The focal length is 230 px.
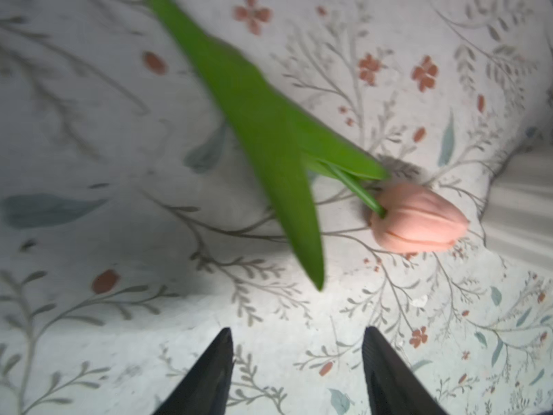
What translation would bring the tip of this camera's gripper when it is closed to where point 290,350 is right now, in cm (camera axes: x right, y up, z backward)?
(0.1, -2.9, -4.5)

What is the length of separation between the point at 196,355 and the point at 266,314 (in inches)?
1.55

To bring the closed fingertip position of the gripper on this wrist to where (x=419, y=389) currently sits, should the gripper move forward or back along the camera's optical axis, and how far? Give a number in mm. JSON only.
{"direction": "back", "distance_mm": 33}

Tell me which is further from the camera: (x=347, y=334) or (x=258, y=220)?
(x=347, y=334)

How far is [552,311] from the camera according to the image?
21.4cm

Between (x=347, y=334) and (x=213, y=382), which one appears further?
(x=347, y=334)

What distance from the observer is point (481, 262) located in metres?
0.167

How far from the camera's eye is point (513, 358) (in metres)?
0.215

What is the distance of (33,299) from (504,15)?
0.867 feet

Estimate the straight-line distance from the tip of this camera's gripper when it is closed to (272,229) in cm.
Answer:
4.8

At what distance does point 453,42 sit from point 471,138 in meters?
0.054

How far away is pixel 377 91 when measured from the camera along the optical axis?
114 millimetres

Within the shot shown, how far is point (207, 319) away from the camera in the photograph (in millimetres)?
120

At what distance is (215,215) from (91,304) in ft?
0.199

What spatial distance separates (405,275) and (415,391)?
102 millimetres

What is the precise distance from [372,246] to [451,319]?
109 mm

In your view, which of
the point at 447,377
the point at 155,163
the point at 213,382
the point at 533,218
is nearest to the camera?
the point at 213,382

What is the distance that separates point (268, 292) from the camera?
4.93 inches

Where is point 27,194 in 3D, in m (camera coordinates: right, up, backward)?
(-0.088, 0.004, -0.091)

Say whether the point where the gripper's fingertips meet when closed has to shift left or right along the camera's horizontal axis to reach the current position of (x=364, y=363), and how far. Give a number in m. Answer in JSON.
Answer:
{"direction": "right", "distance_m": 0.028}

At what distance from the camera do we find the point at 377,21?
106 millimetres

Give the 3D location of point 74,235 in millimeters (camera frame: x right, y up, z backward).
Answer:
(-78, -10, -98)

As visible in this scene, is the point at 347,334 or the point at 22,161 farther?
the point at 347,334

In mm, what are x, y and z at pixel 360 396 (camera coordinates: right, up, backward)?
(62, -129, -165)

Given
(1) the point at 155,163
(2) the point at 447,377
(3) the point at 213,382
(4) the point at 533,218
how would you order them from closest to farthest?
1. (3) the point at 213,382
2. (1) the point at 155,163
3. (4) the point at 533,218
4. (2) the point at 447,377

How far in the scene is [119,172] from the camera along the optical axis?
0.096 meters

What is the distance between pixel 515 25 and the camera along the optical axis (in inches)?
4.92
